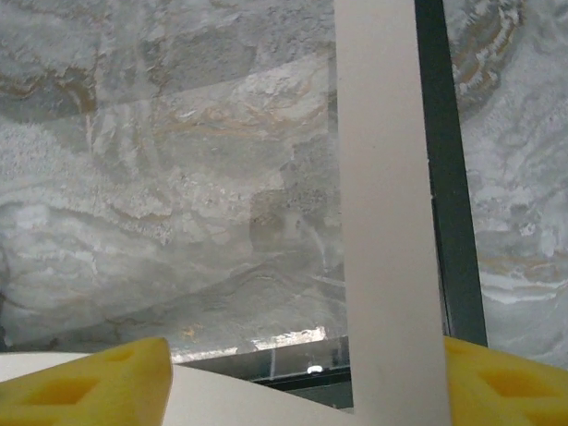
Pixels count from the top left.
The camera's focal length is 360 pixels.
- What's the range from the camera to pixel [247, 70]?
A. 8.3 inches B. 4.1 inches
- A.
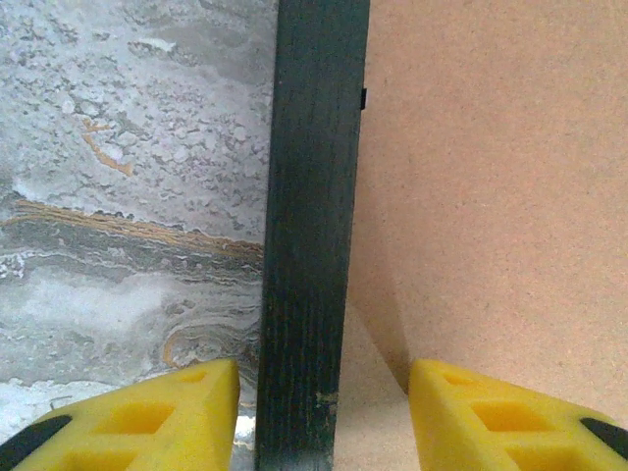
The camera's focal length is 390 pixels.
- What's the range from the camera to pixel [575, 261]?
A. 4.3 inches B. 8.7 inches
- A.
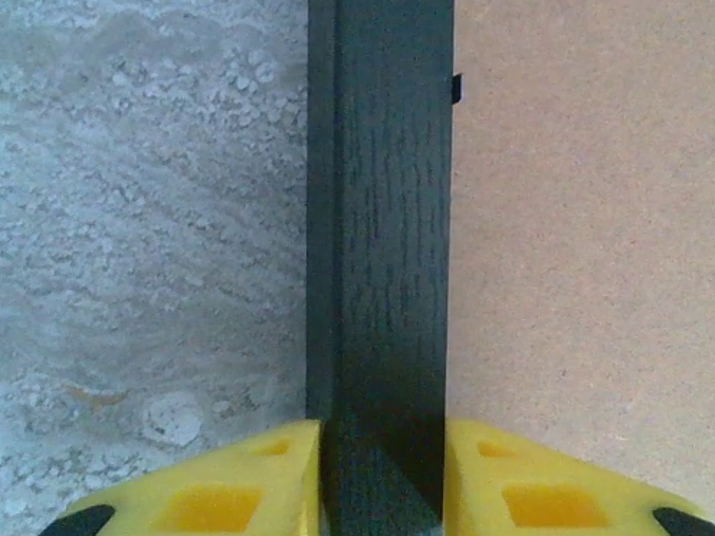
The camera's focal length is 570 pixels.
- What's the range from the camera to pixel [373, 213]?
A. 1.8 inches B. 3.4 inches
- B.
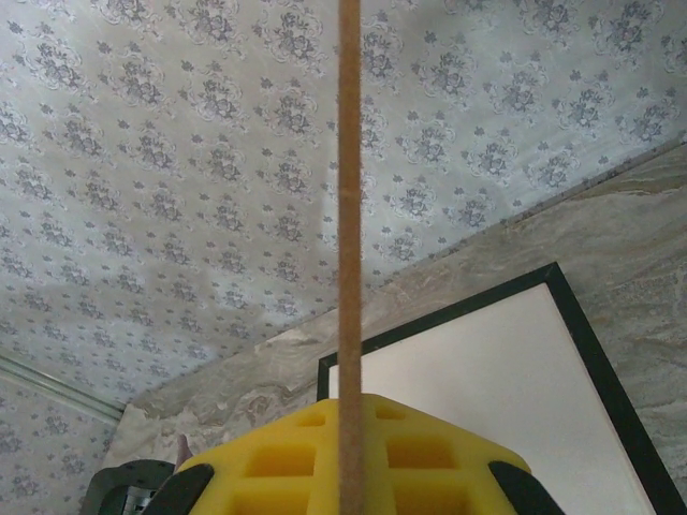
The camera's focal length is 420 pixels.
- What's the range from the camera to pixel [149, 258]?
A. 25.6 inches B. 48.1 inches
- A.
